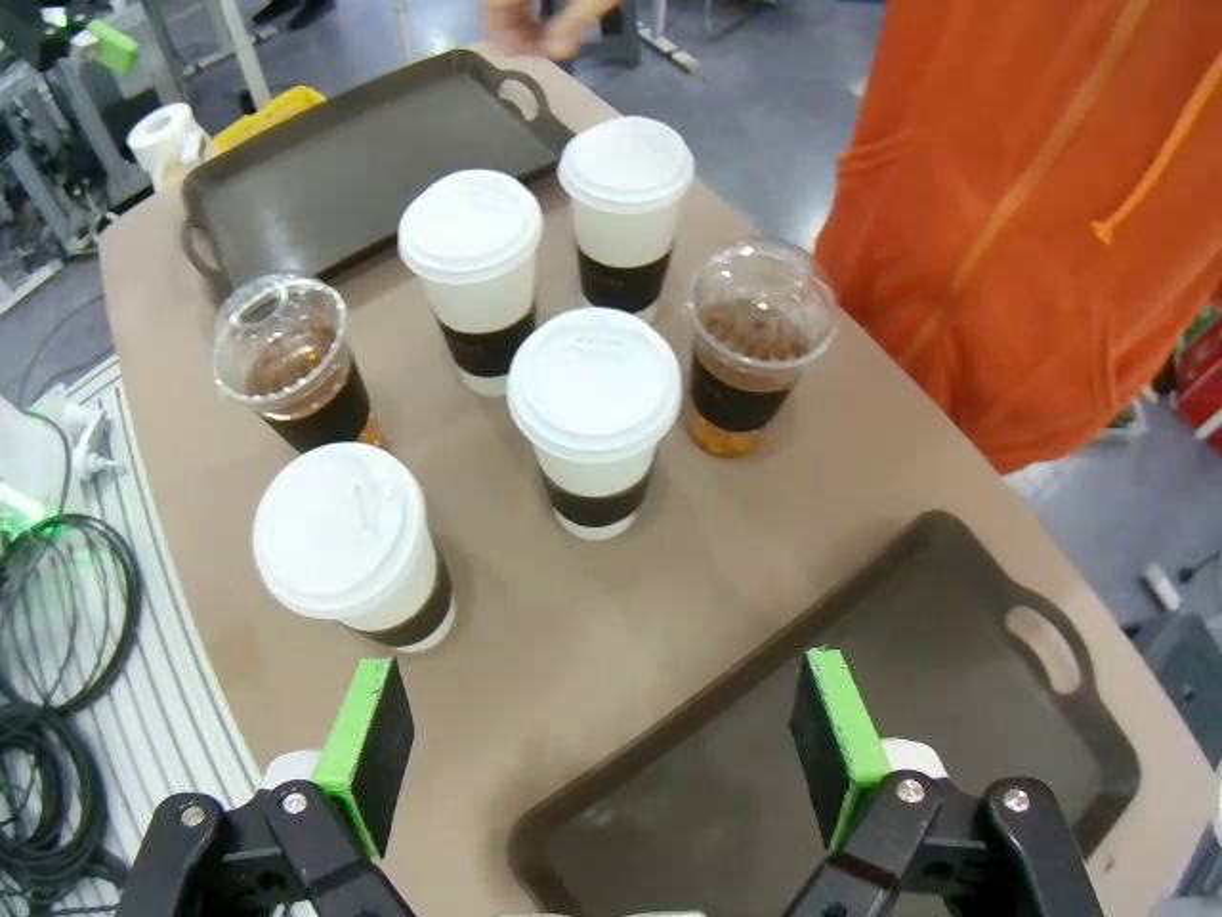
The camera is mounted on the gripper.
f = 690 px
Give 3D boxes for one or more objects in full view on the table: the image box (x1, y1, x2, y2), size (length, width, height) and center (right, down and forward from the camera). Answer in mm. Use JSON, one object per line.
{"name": "white paper cup", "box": [252, 443, 454, 651], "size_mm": [87, 82, 169], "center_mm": [-134, 68, 385]}
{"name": "white paper cup", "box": [508, 308, 682, 541], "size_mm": [86, 80, 169], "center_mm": [-11, -2, 423]}
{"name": "clear plastic cup", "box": [685, 241, 836, 457], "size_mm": [83, 69, 176], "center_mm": [87, -57, 448]}

